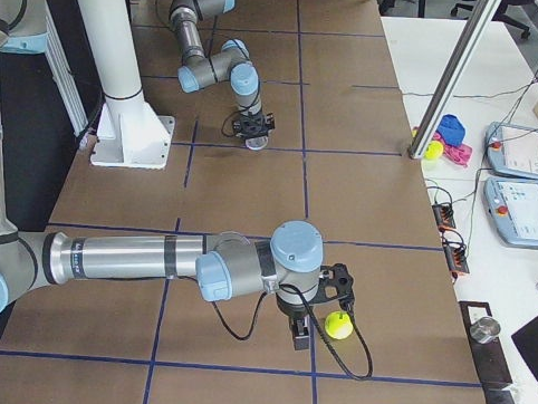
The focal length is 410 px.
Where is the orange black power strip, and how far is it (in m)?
(455, 253), 1.286 m
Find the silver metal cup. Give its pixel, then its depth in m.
(483, 329), 1.078 m
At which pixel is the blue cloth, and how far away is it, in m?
(451, 130), 1.661 m
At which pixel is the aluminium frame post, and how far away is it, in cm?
(483, 10), 103.1 cm
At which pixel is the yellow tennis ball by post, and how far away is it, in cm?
(434, 150), 154.7 cm
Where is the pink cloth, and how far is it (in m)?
(461, 154), 1.571 m
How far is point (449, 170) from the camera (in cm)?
155.5
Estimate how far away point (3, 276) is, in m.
0.59
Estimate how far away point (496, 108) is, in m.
1.77
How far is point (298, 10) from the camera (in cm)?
206.1
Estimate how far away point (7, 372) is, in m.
1.01
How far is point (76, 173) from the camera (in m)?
1.39
